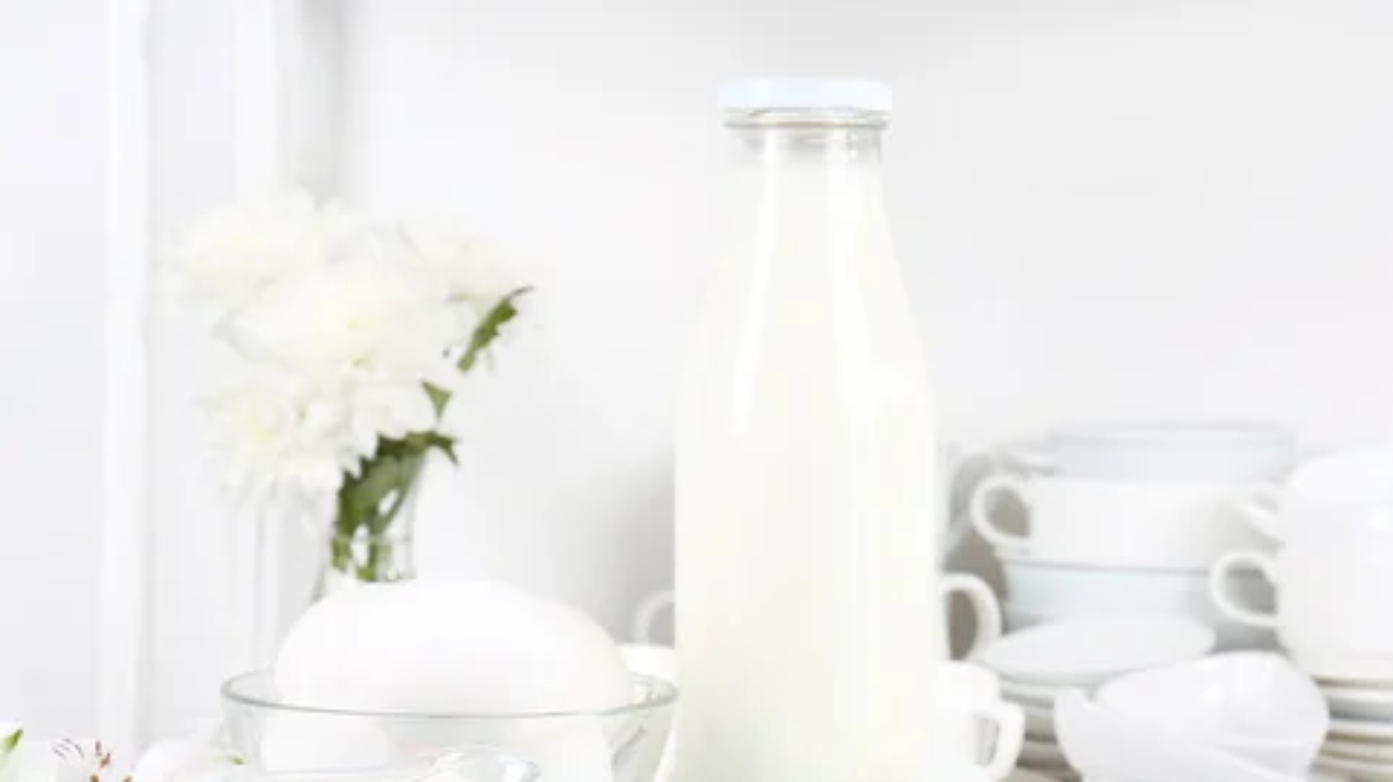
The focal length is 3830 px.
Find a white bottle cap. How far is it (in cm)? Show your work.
Pixel: (803, 94)
Endpoints: (719, 94), (890, 97)
Span in pixels = sqrt((890 - 719)**2 + (97 - 94)**2) = 171 px
Real span ~ 5.5 cm
Distance = focal length * real span / span in pixels = 3830 * 5.5 / 171 = 123.2 cm
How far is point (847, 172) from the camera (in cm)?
124.4
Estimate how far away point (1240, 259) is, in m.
1.991
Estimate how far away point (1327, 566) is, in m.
1.697
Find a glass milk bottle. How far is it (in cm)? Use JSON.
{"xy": [803, 482], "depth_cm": 122.1}
